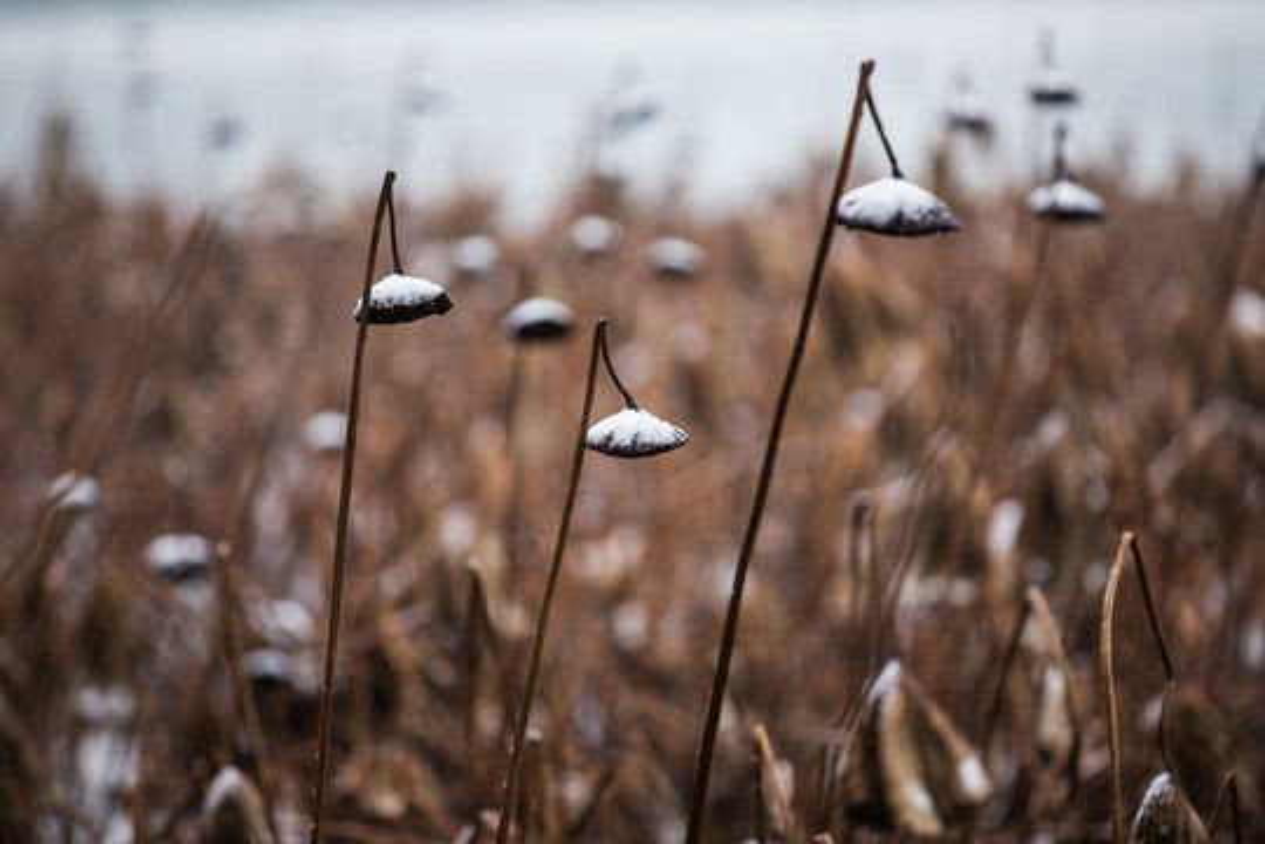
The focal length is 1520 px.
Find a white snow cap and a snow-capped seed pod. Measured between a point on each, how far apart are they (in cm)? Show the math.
White snow cap: pixel (896, 209), depth ~ 121.0 cm
Snow-capped seed pod: pixel (631, 425), depth ~ 122.8 cm
Difference across the image ~ 27.2 cm
Depth difference = 122.8 - 121.0 = 1.8 cm
Distance = sqrt(difference across the image**2 + depth difference**2) = sqrt(27.2**2 + 1.8**2) = 27.3 cm
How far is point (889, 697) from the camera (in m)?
1.625
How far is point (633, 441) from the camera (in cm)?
120.4
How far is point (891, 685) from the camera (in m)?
1.625
